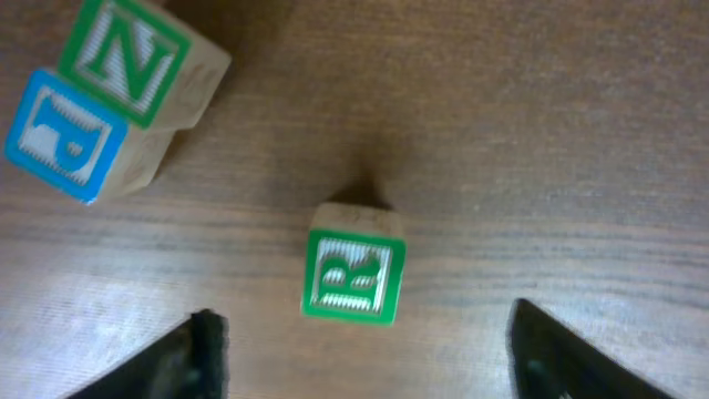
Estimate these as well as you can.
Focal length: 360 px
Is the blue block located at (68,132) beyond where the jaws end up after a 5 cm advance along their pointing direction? Nope
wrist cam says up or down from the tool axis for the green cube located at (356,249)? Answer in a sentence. Judging by the wrist camera, the tool tip reaches alignment with the green cube located at (356,249) by moving up.
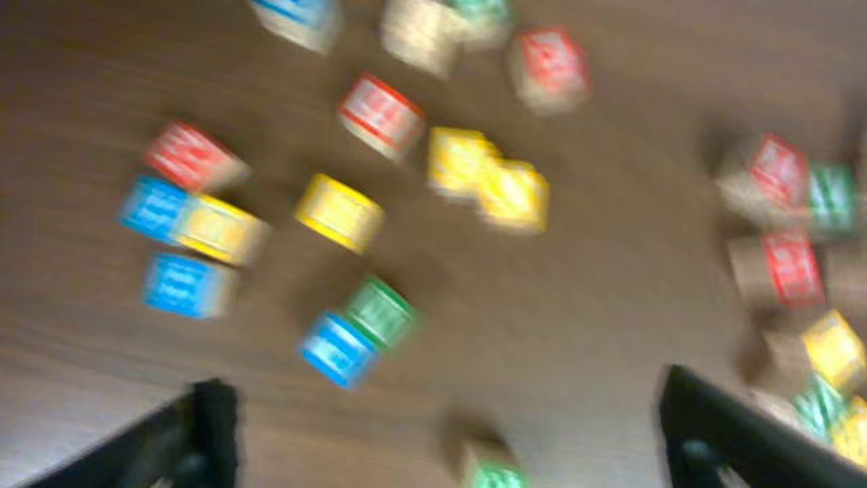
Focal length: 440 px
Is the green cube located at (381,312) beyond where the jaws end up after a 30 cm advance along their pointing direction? Nope
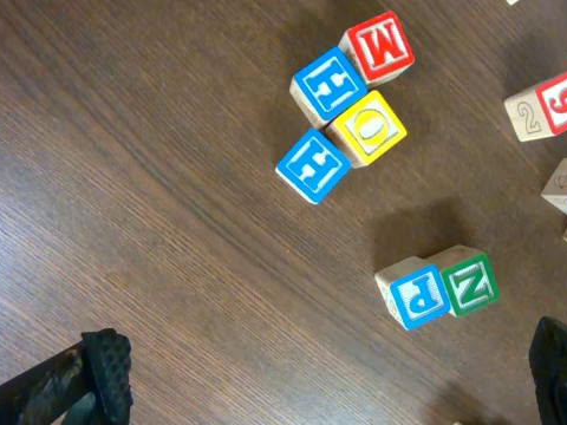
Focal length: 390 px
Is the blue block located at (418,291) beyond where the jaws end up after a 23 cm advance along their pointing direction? Nope
